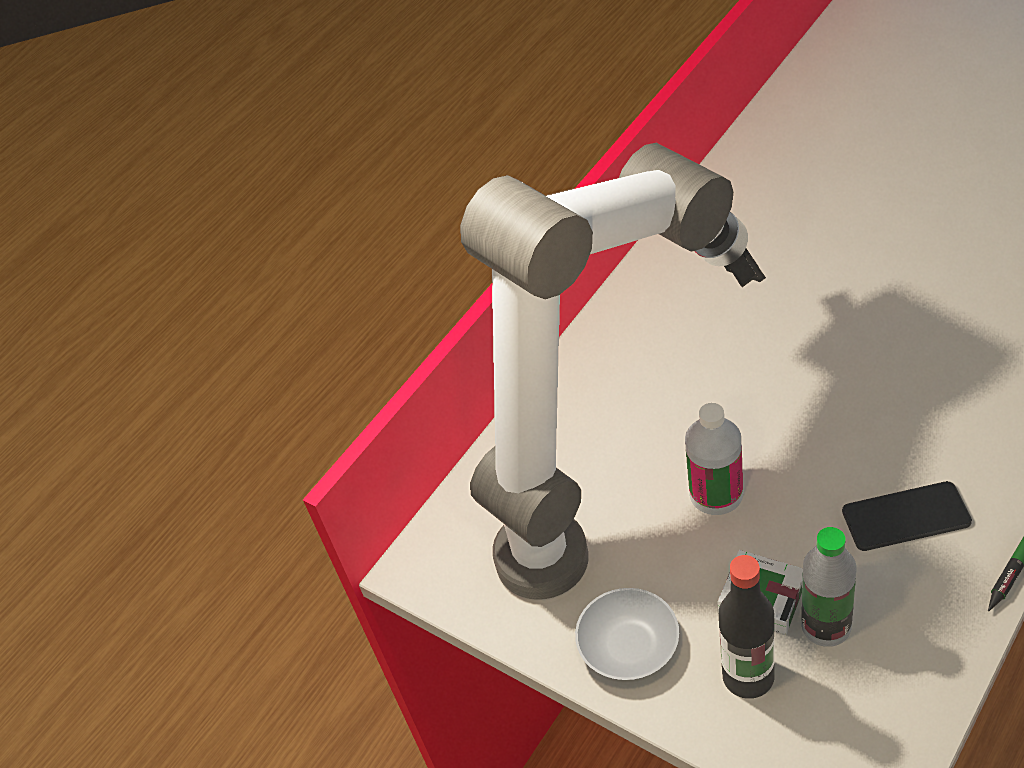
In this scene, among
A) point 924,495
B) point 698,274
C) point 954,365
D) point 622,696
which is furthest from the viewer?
point 698,274

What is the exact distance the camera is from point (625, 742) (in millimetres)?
2401

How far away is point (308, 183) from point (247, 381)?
720 millimetres

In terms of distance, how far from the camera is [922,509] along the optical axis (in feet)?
5.314

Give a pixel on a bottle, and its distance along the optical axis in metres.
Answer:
(747, 632), 1.393 metres

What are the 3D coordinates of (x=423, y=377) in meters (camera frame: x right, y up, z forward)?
(-0.112, 0.008, 1.648)

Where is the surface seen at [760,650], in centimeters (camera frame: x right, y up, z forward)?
(27.0, -29.0, 142.1)

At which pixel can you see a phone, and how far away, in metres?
(906,516), 1.617 metres

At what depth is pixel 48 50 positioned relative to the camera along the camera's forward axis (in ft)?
14.003

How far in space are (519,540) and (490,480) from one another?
0.095 meters

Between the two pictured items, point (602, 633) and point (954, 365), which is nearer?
point (602, 633)

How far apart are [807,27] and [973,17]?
28.1 centimetres

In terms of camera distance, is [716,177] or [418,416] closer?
[716,177]

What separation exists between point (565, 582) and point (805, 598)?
296mm

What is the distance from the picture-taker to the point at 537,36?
390.0cm

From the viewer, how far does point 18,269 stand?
3.559m

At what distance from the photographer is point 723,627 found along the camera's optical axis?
141.0 centimetres

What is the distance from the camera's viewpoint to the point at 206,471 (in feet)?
9.788

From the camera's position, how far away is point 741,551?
1.596m
